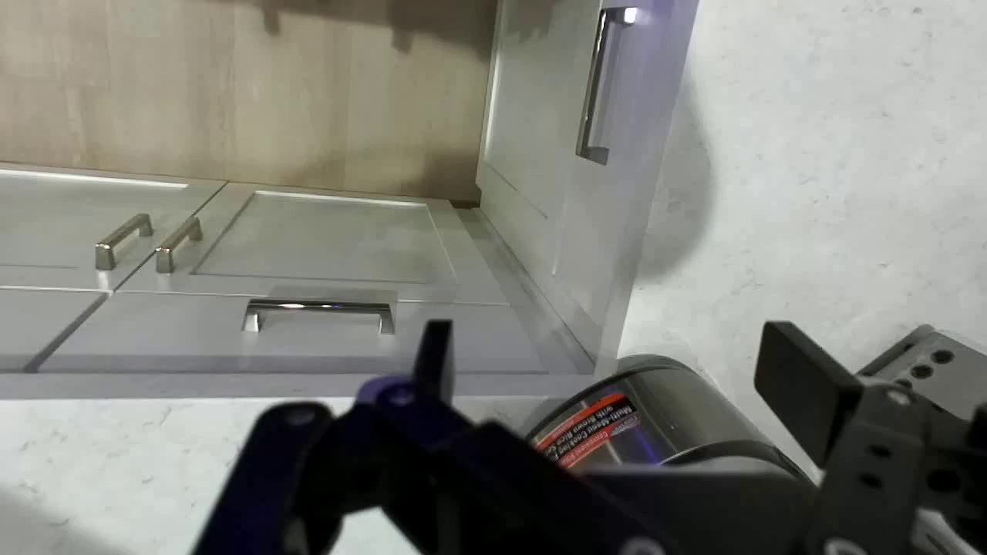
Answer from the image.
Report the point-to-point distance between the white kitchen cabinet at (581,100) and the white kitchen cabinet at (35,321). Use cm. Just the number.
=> 57.2
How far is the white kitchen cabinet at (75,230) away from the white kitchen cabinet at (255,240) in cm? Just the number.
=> 21.7
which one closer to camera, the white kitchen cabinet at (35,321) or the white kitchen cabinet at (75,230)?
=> white kitchen cabinet at (35,321)
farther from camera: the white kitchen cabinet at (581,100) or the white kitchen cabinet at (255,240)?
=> white kitchen cabinet at (255,240)
